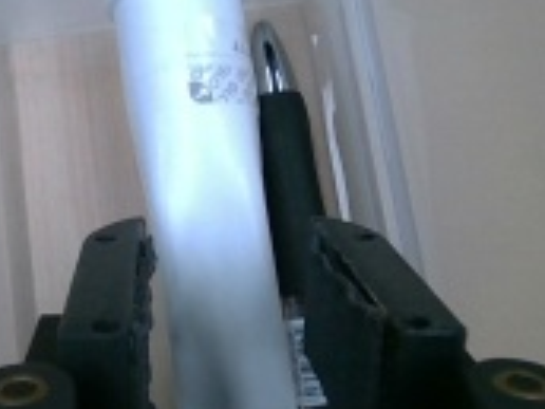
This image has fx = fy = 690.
1. For this image, determine the depth of point (188,315).
about 93 millimetres
2. For this image, determine the depth of point (514,255).
about 145 millimetres
3. Looking at this photo, what's the depth of point (340,17)?
about 149 millimetres
4. How far would I have to move to get from the white tube at pixel (213,210) to the black pen at pixel (286,169) in a straight line?
about 19 millimetres
